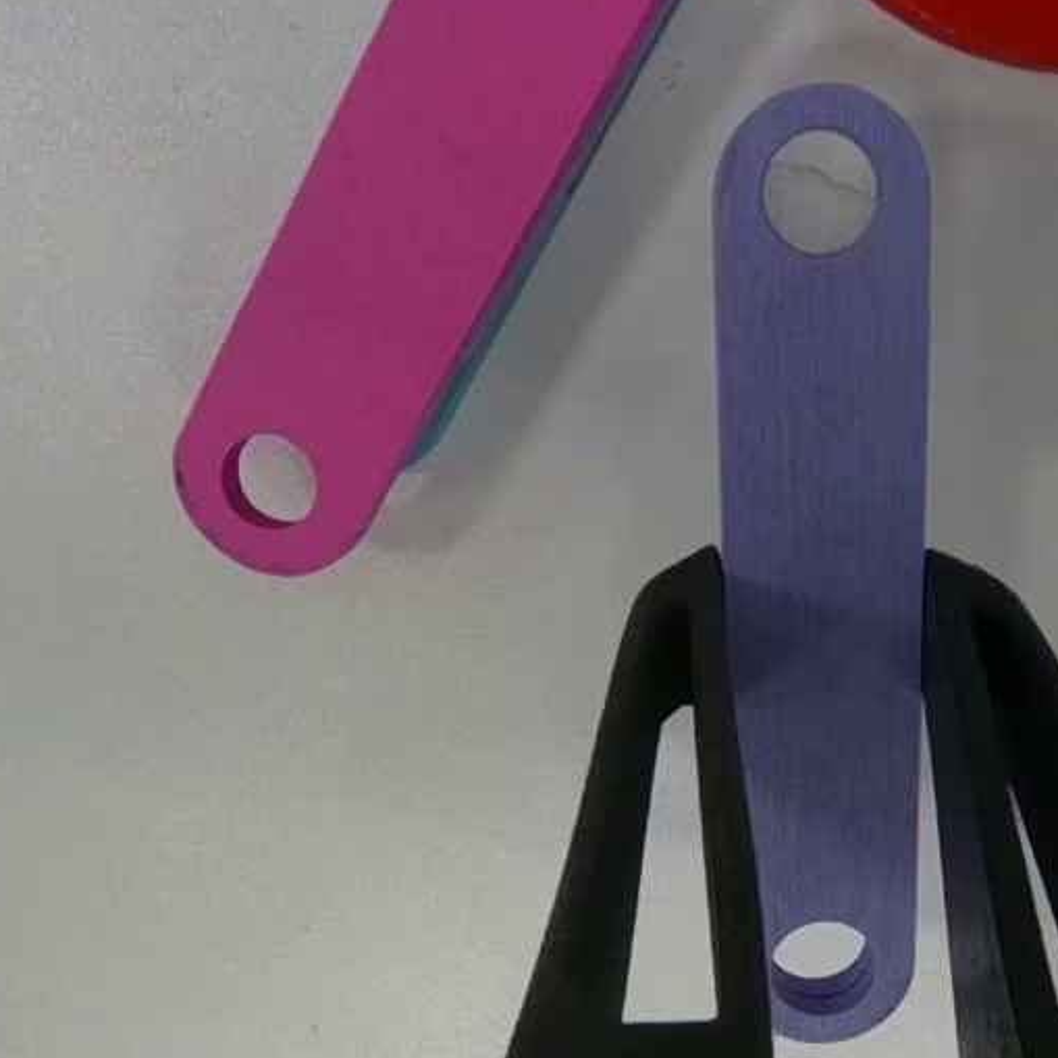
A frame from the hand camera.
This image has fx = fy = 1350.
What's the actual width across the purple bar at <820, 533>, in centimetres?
1.8

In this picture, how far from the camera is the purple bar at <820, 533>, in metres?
0.119

